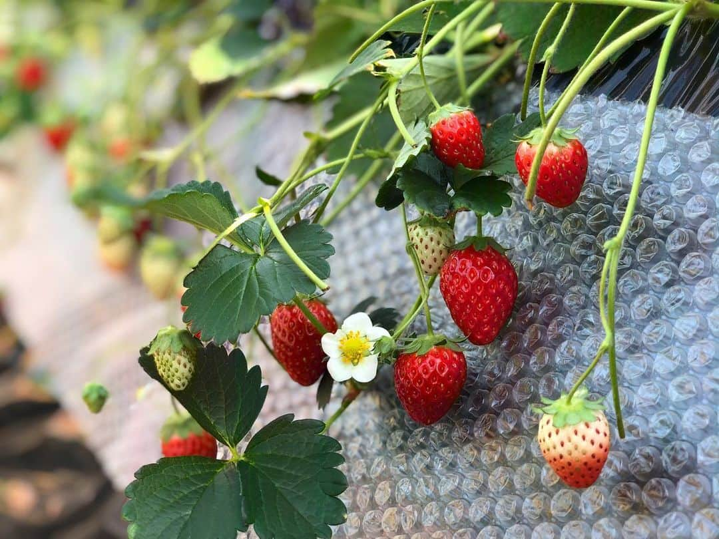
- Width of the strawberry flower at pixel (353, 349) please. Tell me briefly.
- Around 0.029 metres across.
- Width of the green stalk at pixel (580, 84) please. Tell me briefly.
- Around 0.004 metres across.
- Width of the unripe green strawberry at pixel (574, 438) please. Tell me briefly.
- Around 0.025 metres across.
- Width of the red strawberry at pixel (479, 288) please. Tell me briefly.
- Around 0.030 metres across.
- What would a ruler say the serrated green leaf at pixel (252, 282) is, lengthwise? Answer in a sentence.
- It comes to about 0.067 metres.
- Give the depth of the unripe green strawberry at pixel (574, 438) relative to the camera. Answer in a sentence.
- The camera is 0.389 metres from the unripe green strawberry at pixel (574, 438).
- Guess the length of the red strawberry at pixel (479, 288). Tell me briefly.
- Approximately 0.042 metres.
